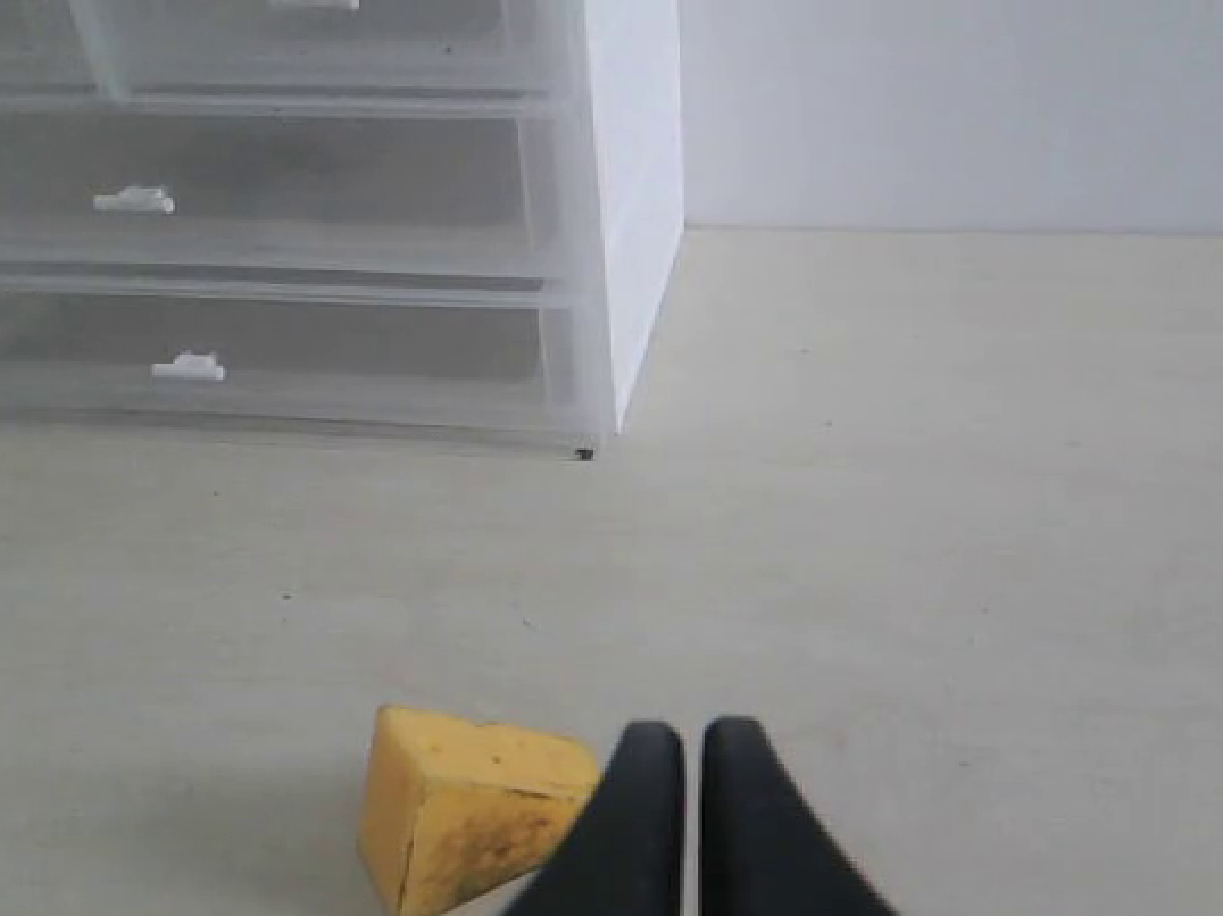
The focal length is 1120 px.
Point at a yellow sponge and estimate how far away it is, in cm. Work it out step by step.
Position in the image: (467, 805)
Opposite edges: (459, 904), (491, 722)
Size in pixels = sqrt((491 - 459)**2 + (904 - 722)**2) = 185 px
Physical size ~ 4.7 cm
Distance from the camera = focal length * physical size / size in pixels = 1120 * 4.7 / 185 = 28.5 cm
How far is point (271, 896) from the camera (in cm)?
30.5
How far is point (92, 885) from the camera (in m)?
0.309
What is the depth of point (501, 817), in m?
0.293
